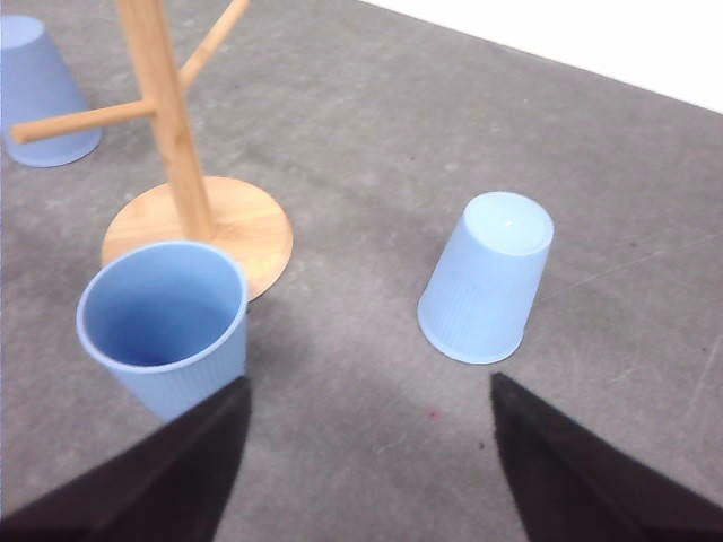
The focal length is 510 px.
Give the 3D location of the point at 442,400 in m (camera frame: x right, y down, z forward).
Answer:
(0.050, 0.092, 0.359)

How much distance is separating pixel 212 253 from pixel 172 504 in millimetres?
222

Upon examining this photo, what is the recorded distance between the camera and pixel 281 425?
34.0cm

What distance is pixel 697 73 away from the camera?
0.603 metres

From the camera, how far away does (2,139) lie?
0.500m

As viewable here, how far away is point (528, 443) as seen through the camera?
10.1 cm

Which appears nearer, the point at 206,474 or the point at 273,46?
the point at 206,474

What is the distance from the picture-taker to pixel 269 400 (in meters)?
0.350

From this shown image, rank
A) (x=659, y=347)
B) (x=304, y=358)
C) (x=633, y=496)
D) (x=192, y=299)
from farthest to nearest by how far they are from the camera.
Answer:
(x=659, y=347)
(x=304, y=358)
(x=192, y=299)
(x=633, y=496)

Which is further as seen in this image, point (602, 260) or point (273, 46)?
point (273, 46)

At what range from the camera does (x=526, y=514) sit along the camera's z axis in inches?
4.10

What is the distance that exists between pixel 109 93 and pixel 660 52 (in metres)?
0.632

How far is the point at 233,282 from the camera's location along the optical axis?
29.4cm

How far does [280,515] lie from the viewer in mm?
305

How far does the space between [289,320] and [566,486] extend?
31.9 cm

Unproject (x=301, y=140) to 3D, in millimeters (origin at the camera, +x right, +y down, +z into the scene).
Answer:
(-73, -134, 530)

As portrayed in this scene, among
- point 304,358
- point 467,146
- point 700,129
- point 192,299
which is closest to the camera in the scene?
point 192,299

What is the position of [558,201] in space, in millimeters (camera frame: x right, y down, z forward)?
(182, -66, 499)

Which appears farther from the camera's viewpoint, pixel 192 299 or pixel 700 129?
pixel 700 129

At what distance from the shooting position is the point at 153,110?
12.15 inches

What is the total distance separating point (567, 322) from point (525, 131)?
25.3 cm

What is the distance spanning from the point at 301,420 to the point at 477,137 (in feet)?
1.194

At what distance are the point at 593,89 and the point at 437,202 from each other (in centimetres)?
30.1
